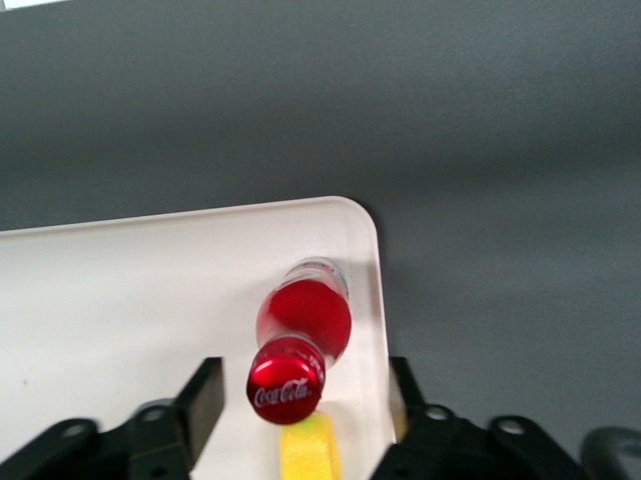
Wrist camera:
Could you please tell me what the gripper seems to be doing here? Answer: Reaching for a bottle
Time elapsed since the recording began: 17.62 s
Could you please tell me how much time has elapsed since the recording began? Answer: 17.62 s
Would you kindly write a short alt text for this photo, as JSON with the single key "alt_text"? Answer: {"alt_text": "A Coca-Cola bottle with a red cap and a yellow object on a white tray, seen between two black gripper fingers."}
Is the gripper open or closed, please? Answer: Open
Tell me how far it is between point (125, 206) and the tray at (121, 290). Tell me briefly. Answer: Just about 6.9 cm.
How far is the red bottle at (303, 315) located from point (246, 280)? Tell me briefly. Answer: Just about 14.2 cm.
